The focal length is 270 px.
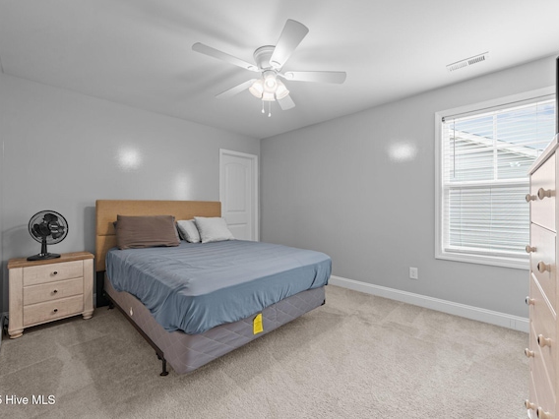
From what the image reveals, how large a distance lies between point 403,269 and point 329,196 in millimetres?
1442

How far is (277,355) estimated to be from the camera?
82.4 inches

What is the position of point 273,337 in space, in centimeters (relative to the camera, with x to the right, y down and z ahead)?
(-6, 114, 237)

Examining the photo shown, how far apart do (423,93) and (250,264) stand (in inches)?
109

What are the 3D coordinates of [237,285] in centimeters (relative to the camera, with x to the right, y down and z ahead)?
(-30, 54, 189)

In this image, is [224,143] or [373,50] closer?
[373,50]

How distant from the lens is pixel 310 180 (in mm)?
4326

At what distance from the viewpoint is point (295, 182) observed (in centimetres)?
455

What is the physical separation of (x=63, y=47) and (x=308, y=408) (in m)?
3.29

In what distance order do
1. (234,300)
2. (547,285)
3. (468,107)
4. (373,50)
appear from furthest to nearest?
(468,107) → (373,50) → (234,300) → (547,285)

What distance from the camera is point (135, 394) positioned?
165 centimetres

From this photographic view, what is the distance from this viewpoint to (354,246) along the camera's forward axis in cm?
378

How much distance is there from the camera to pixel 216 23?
1.95 meters

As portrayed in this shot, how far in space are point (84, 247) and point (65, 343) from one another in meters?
1.26

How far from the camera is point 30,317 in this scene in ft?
8.06

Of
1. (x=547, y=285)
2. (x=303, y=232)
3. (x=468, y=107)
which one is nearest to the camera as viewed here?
(x=547, y=285)

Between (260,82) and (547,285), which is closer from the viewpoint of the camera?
(547,285)

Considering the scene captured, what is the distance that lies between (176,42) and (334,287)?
3413mm

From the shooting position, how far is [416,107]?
124 inches

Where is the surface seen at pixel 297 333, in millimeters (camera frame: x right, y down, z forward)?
(167, 1140, 2445)

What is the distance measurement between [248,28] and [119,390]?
263 centimetres

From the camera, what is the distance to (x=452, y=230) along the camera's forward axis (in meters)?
2.99

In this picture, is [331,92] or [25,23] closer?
[25,23]
